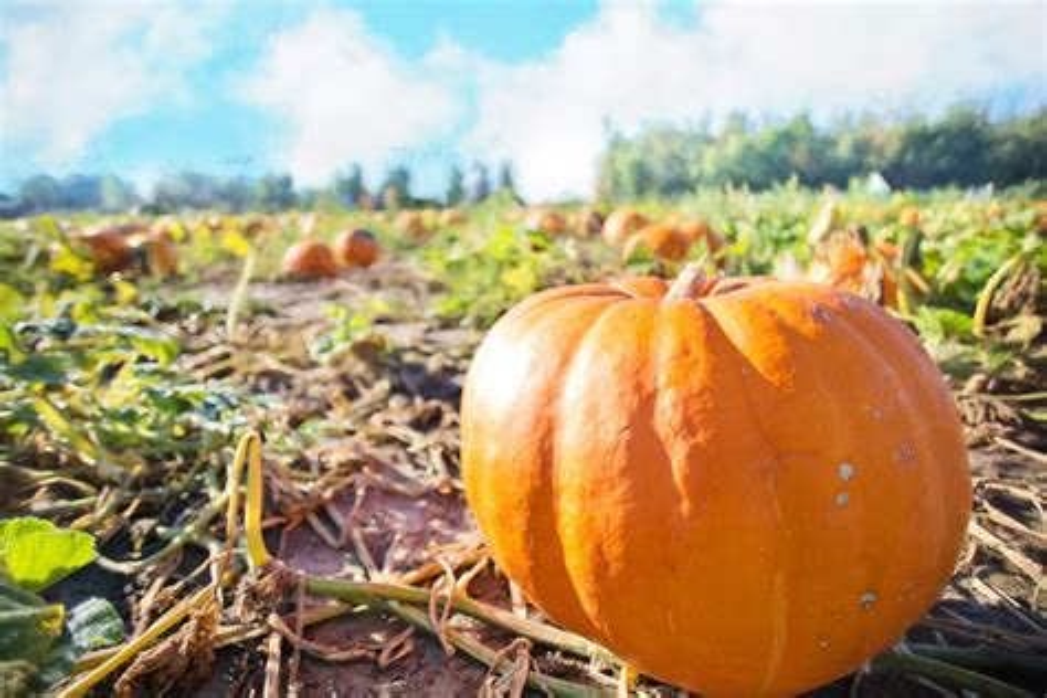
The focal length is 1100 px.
**Estimate how far from the lens the small pumpkin in field at (858,266) is.
Options: 3.0m | 6.4m**
3.0m

